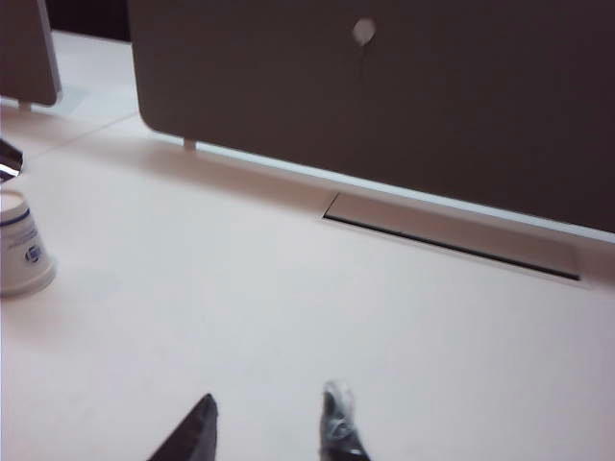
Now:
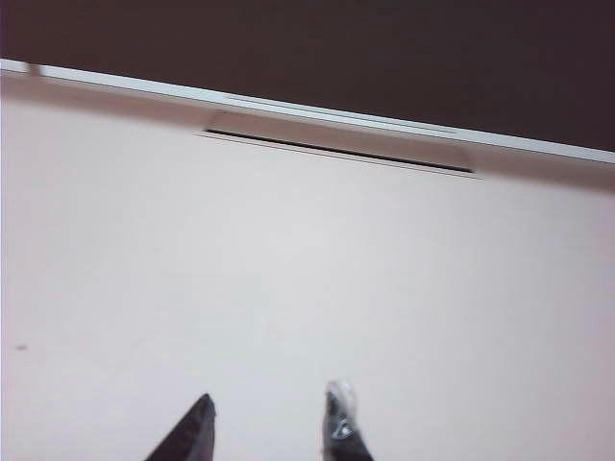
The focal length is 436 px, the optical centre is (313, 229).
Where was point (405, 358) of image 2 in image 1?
out of view
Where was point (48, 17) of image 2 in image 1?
[206, 107]
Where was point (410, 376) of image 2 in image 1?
out of view
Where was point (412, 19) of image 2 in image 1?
[531, 126]
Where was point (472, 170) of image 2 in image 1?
[580, 277]
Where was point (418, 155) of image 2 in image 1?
[526, 254]
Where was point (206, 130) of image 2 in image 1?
[324, 216]
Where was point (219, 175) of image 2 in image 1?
[336, 270]
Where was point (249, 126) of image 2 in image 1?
[363, 211]
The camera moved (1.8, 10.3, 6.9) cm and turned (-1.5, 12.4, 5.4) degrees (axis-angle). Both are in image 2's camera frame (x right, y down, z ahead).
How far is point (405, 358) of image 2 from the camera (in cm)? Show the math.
Match in image 1: out of view, so can't triangulate
Depth ≈ 29.6 cm
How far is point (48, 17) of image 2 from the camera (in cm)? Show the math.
Match in image 1: (206, 107)
Lens distortion: small
With the camera's turn undone = (206, 107) rotated by (1.5, -12.4, -5.4) degrees = (84, 100)
Disparity in y = 100 − 17 = 83 px
Pixels from centre = 100 − 229 = -129 px
Depth = (focal length × move down − pixels from centre × move ahead) / disparity = (436 × 10.3 − (-129) × 6.9) / 83 = (4490.8 − (-890.1)) / 83 = 5380.9 / 83 = 64.8 cm
